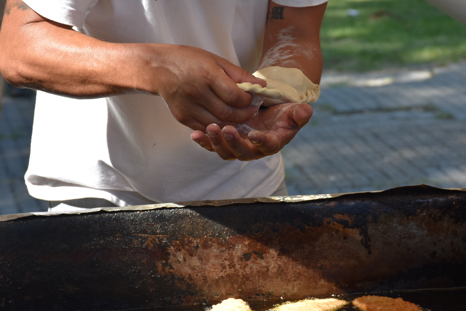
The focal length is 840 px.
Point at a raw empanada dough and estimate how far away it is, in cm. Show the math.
Pixel: (282, 86)
Opposite edges: (237, 84), (319, 90)
Apparent size = sqrt((319 - 237)^2 + (90 - 84)^2) = 82 px
Real size: about 11.7 cm
Depth = focal length * real size / apparent size = 840 * 11.7 / 82 = 119.9 cm
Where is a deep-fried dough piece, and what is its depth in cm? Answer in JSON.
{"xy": [306, 309], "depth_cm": 116.3}
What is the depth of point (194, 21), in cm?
116.7
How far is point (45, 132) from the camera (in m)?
1.241
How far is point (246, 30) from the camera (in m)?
1.229
